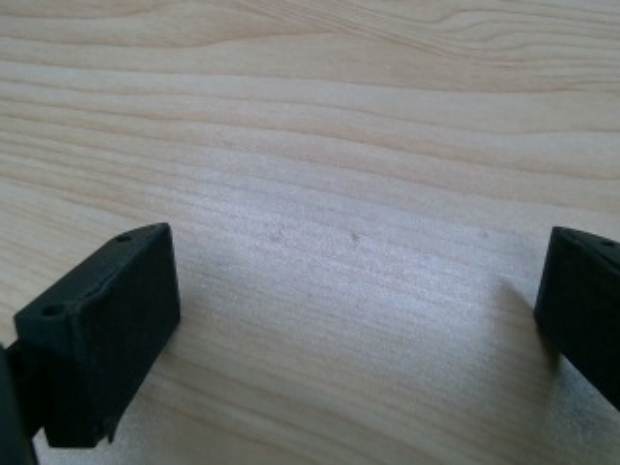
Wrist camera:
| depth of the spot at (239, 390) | 3.7 inches |
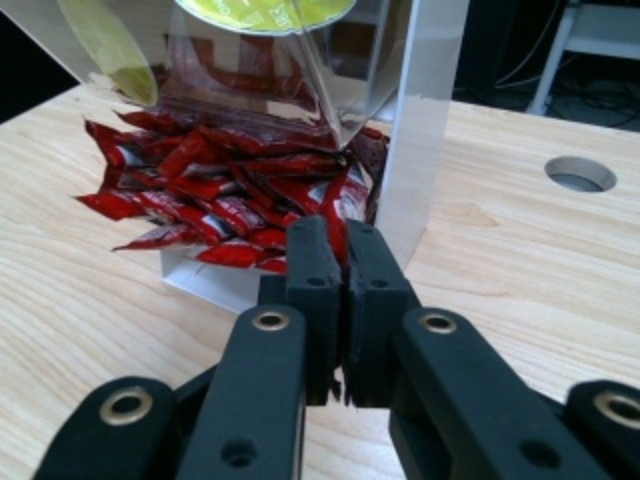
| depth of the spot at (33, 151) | 16.1 inches |
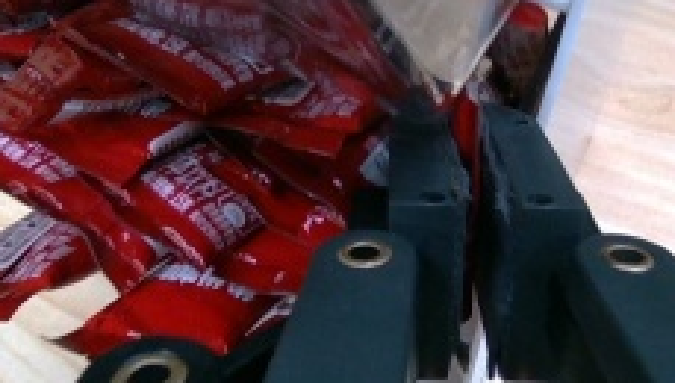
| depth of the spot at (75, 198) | 4.8 inches |
